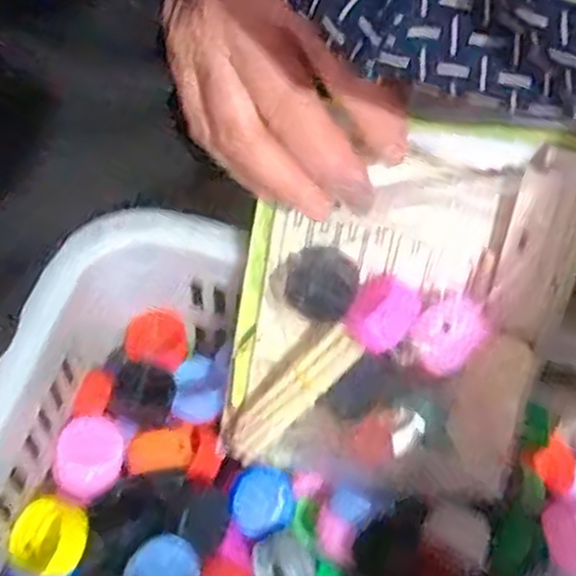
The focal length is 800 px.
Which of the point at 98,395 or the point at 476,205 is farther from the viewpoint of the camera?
the point at 98,395

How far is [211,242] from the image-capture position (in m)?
0.403

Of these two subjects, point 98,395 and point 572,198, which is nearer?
point 572,198

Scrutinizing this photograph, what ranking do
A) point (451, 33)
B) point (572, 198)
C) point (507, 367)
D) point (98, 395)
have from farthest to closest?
point (98, 395)
point (507, 367)
point (572, 198)
point (451, 33)

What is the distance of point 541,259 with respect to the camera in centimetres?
33.3

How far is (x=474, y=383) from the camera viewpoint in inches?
14.69

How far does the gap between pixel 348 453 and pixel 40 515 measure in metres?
0.149

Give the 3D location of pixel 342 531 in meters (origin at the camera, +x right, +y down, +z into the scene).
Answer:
(0.027, 0.115, 0.417)

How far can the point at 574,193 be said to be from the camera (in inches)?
12.29

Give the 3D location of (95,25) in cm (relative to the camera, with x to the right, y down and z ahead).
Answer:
(-8.2, -11.2, 32.9)

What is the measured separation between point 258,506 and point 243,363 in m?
0.070

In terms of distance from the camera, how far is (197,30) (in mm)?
280

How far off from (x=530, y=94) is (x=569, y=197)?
0.114 metres

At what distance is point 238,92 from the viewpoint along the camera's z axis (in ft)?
0.920

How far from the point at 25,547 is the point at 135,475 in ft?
0.190

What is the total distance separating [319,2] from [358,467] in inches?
10.23

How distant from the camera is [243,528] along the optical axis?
0.419 m

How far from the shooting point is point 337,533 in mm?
418

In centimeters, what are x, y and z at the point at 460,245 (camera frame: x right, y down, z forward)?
(7.5, -1.9, 34.8)

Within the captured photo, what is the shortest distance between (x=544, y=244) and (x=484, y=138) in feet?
0.165

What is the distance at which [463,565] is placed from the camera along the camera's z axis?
40.4 cm

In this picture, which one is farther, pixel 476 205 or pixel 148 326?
pixel 148 326

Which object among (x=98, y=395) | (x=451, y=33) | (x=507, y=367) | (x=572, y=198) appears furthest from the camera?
(x=98, y=395)
